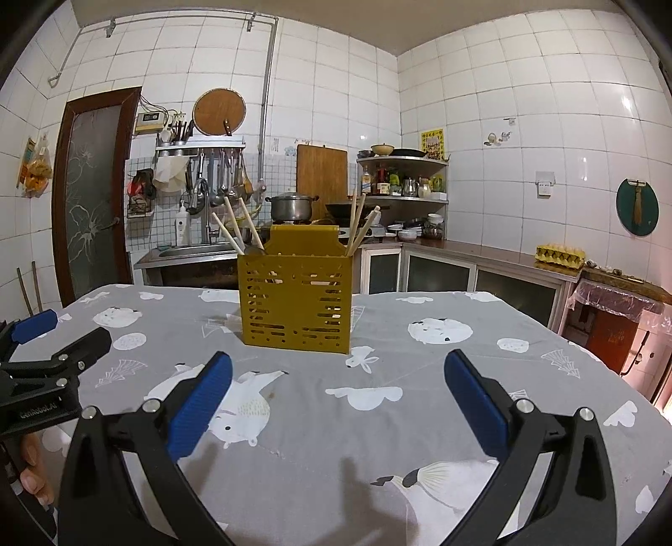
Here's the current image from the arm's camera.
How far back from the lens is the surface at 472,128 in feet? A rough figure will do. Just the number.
5

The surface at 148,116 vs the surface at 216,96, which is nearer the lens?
surface at 148,116

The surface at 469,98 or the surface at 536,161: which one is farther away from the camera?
surface at 469,98

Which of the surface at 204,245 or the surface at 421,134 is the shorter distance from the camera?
surface at 204,245

